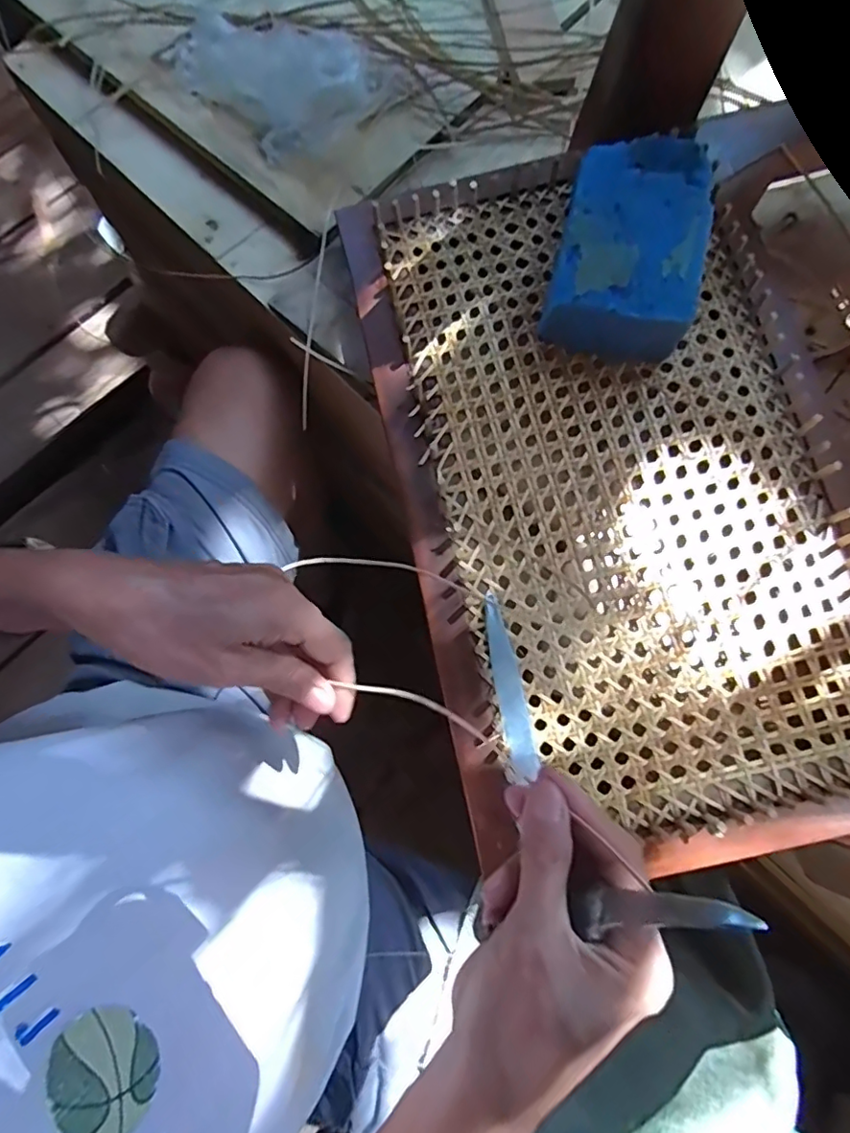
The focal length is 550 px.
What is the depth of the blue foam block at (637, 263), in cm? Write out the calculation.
Endpoints: (664, 135), (608, 361)
Actual size ≈ 15.9 cm
Size in pixels = √((664 − 608)² + (361 − 135)²) = 233 px
Depth = focal length × actual size ÷ size in pixels = 550 × 15.9 ÷ 233 = 37.5 cm
